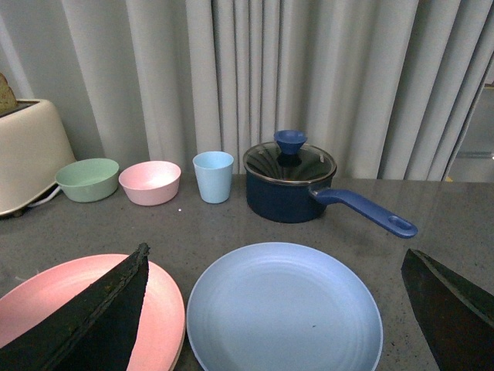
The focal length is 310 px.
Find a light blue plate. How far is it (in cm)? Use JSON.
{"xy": [275, 305], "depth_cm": 38.7}
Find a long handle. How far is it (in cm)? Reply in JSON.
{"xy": [400, 227], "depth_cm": 37.6}
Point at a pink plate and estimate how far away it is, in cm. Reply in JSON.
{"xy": [36, 297], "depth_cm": 37.1}
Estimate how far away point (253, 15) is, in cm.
52.8
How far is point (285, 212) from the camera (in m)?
0.533
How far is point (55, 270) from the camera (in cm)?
39.0
